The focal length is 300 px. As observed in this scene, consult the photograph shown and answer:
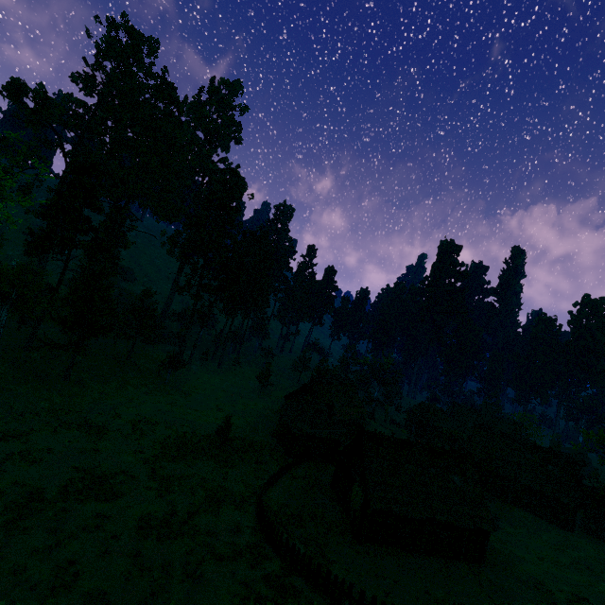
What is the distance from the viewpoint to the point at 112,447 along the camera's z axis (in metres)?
26.6

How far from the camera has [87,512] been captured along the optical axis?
18797 millimetres

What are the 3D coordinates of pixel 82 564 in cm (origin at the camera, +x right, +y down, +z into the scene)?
(-1103, 1317, 1519)

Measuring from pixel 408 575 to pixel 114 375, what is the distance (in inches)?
1537

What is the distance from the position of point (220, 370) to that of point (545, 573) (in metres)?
53.8

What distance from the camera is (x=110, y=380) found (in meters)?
38.8

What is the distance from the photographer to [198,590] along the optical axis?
1483 centimetres

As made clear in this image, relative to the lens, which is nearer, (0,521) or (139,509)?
(0,521)

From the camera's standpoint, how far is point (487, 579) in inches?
982

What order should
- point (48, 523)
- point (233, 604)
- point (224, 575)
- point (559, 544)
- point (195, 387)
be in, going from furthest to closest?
point (195, 387), point (559, 544), point (48, 523), point (224, 575), point (233, 604)

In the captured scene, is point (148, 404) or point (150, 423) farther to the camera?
point (148, 404)

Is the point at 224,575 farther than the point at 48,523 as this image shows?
No

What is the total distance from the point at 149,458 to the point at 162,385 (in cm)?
1924

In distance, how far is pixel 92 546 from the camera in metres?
16.4

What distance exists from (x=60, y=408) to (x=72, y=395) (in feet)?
9.87

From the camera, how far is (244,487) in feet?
85.0

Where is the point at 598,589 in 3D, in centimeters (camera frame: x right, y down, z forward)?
(2455, 2377, 2506)

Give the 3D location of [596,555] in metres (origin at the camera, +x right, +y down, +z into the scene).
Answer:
(29.20, 25.16, 30.09)

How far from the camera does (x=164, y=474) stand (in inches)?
978

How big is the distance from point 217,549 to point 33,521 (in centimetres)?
1041

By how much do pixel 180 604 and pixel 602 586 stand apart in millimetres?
34373

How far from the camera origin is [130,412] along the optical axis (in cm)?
3406

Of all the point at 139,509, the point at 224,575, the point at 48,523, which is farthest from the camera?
the point at 139,509
